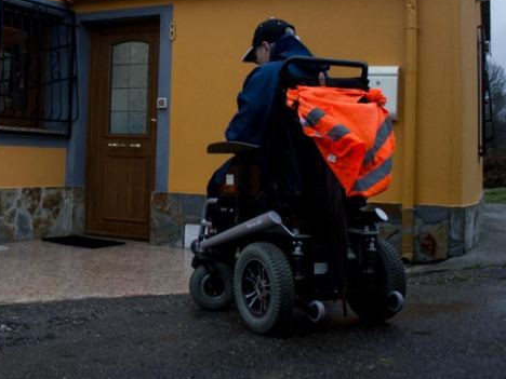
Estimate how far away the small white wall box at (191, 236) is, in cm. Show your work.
Opposite edges: (190, 223), (189, 248)
Physical size ≈ 26.3 cm
Size in the image = sqrt((190 - 189)^2 + (248 - 223)^2) = 25 px
Focal length ≈ 760 px
Distance = focal length * physical size / size in the image = 760 * 26.3 / 25 = 799.5 cm
